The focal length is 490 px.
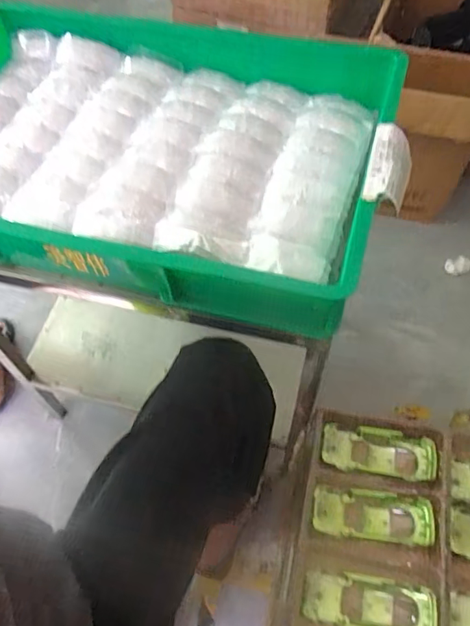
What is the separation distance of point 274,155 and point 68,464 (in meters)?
0.693

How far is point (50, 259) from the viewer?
51.5cm

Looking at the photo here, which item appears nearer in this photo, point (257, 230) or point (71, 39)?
point (257, 230)

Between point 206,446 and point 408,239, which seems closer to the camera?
point 206,446

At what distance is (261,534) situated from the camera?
2.550 feet

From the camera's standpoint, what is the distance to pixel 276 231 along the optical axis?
49.1 centimetres

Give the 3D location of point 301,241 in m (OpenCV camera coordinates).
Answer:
(0.063, -0.066, 0.482)

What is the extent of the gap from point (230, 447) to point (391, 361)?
56.0 cm

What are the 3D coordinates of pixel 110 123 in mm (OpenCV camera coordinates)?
(-146, -217, 591)

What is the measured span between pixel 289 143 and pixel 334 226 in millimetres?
137

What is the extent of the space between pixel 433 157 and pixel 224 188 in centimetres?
71.8

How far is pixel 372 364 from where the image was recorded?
1004 millimetres

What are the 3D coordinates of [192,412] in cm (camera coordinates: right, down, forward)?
(-4.9, 11.5, 54.2)

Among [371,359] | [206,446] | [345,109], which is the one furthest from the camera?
[371,359]

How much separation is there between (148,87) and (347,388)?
65.8 cm

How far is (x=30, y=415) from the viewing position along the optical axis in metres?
0.971

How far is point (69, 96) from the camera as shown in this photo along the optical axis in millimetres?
635

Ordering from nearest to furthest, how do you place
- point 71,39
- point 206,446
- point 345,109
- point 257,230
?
point 257,230 < point 206,446 < point 345,109 < point 71,39

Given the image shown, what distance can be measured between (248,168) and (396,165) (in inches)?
5.94

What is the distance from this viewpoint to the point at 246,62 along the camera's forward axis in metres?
0.649

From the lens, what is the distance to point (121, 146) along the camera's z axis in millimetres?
568

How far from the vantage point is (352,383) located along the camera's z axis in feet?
3.265
